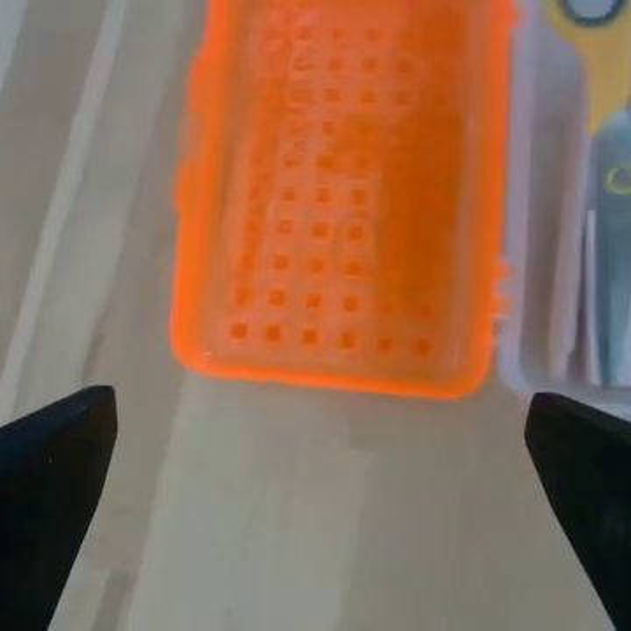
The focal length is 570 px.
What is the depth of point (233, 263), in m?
0.275
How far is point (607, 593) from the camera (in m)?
0.086
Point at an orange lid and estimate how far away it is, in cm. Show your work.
Position in the image: (342, 177)
Edges: (179, 181), (503, 200)
Size in the image = √((503 − 179)² + (200 − 181)²) = 325 px
Physical size ≈ 14.4 cm
Distance from the camera = focal length × physical size / size in the image = 570 × 14.4 / 325 = 25.3 cm
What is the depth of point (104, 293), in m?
0.288
